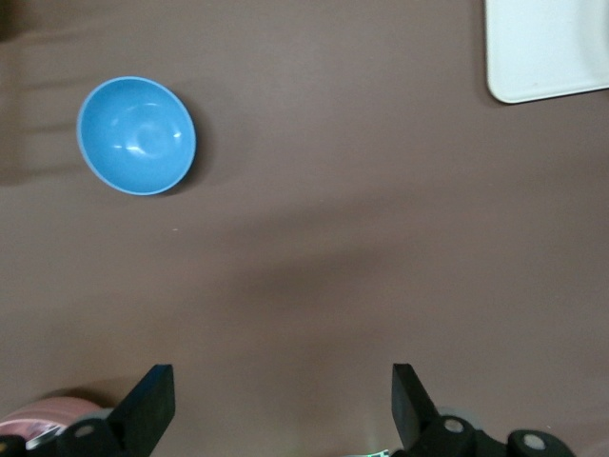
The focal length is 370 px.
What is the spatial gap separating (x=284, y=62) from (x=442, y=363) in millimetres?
498

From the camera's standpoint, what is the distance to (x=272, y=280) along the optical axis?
53.5cm

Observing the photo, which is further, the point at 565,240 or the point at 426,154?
the point at 565,240

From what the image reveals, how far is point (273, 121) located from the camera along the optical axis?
47.8cm

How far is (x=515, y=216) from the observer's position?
0.52 metres

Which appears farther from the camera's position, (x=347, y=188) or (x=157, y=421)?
(x=347, y=188)

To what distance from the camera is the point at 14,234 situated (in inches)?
20.02

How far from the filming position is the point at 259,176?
496 millimetres

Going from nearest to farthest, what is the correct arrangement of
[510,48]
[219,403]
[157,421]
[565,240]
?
[157,421]
[510,48]
[565,240]
[219,403]

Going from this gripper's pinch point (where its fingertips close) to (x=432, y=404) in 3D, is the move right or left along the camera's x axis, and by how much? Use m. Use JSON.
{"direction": "right", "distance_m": 0.050}

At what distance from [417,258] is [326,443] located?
0.35 meters

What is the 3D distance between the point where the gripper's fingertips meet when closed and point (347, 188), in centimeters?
36.6

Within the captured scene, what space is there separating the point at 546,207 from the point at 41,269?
72.4 cm

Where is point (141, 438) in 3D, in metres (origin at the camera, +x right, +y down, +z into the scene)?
(-0.055, 0.069, 0.122)

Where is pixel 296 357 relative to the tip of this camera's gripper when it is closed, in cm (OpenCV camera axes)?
(-0.7, 13.1, 40.5)

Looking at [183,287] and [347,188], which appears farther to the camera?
[183,287]

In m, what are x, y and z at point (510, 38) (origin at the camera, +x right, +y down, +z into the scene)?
(0.254, -0.243, 0.457)

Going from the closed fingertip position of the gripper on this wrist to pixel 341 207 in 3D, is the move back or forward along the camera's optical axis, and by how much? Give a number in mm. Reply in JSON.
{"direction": "forward", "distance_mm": 345}

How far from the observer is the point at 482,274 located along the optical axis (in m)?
0.54

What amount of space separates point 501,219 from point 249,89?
1.275 feet

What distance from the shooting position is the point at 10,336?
21.63 inches

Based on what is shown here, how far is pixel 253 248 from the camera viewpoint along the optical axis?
52.2cm

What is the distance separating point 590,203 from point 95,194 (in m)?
0.69

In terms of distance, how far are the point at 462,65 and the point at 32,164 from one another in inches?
22.65

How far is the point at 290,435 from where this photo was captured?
60.8 cm

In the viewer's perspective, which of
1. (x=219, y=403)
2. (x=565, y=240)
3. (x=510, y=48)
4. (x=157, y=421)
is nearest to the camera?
(x=157, y=421)

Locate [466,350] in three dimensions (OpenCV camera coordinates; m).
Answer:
(0.249, 0.185, 0.574)
